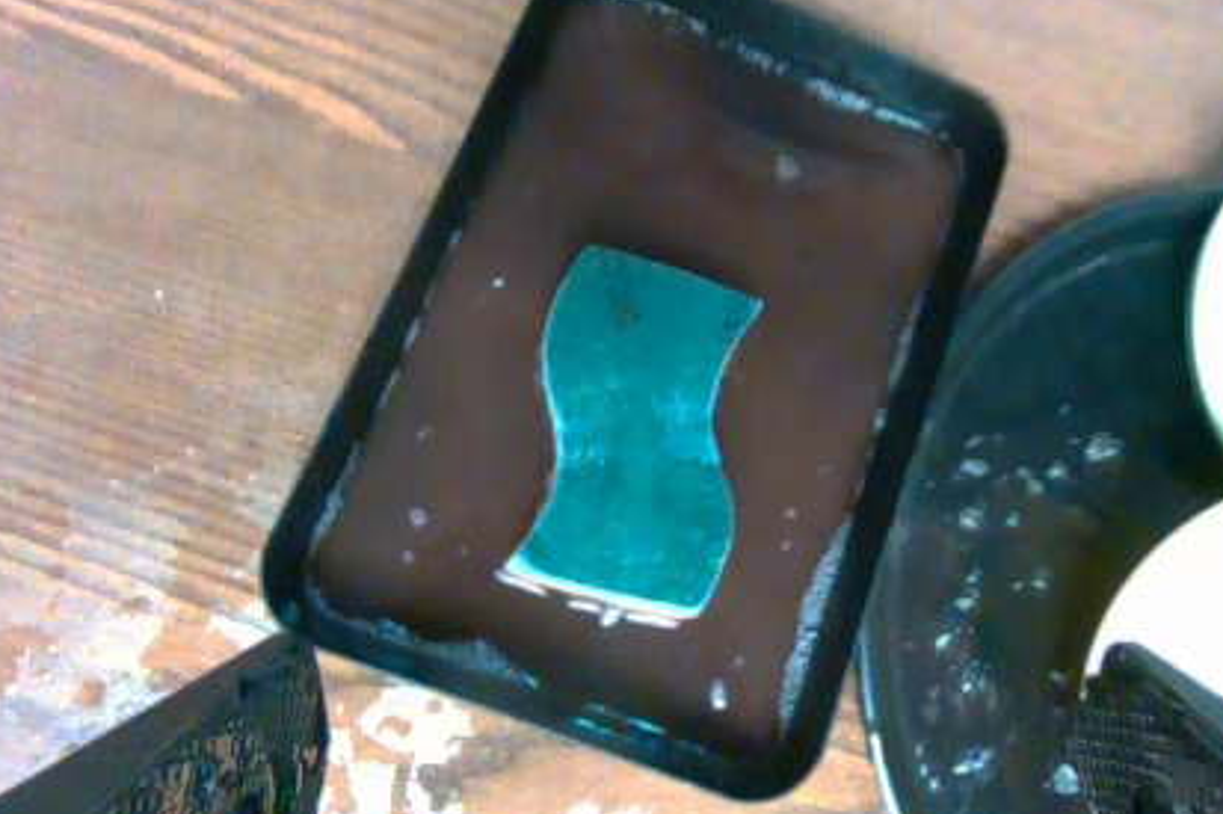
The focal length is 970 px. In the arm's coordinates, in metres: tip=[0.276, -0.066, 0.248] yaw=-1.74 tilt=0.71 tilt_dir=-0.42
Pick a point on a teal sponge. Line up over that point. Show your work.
Teal sponge: at (632, 427)
Spot straight below the gripper: (547, 604)
Error right in the picture ≈ 0.026 m
Error up in the picture ≈ 0.061 m
Picture right, in the arm's axes = (cos(yaw), sin(yaw)) = (cos(-1.74), sin(-1.74)) = (-0.168, -0.986)
Picture up, in the arm's axes = (-sin(yaw), cos(yaw)) = (0.986, -0.168)
Move = error right × picture right + error up × picture up = 0.026 × (-0.168, -0.986) + 0.061 × (0.986, -0.168) = (0.056, -0.036) m
New position = tip + move = (0.276, -0.066) + (0.056, -0.036) = (0.332, -0.102) m
Length of the move = √(0.056² + (-0.036)²) = 0.067 m
Lined up before the move (within 0.02 m)? 0.067 ≥ 0.02, so no
